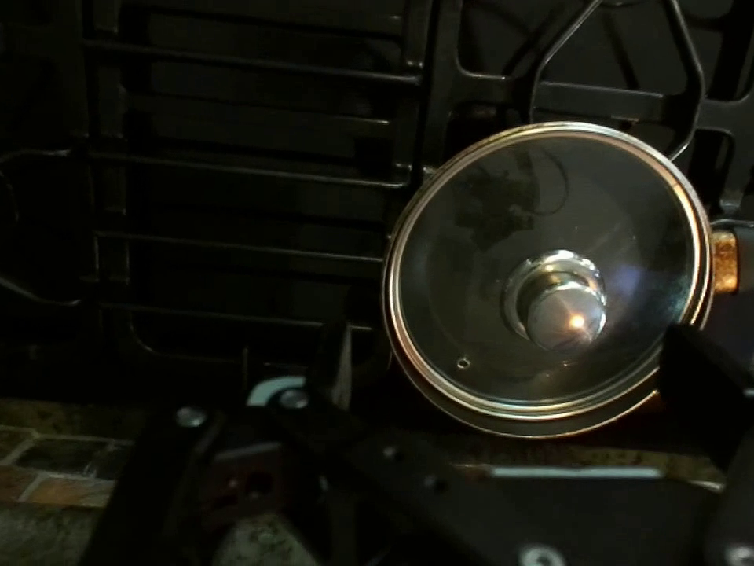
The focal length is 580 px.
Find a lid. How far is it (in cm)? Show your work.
Location: (548, 266)
Opposite edges: (384, 279), (709, 279)
Apparent size = 709 - 384 = 325 px
Physical size ~ 19.1 cm
Depth = focal length * physical size / apparent size = 580 * 19.1 / 325 = 34.1 cm
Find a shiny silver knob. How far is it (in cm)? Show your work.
Location: (555, 295)
Opposite edges: (503, 302), (605, 302)
Apparent size = 605 - 503 = 102 px
Physical size ~ 5.7 cm
Depth = focal length * physical size / apparent size = 580 * 5.7 / 102 = 32.4 cm
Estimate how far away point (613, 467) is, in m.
0.494
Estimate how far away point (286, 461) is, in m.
0.113
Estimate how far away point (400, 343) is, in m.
0.373
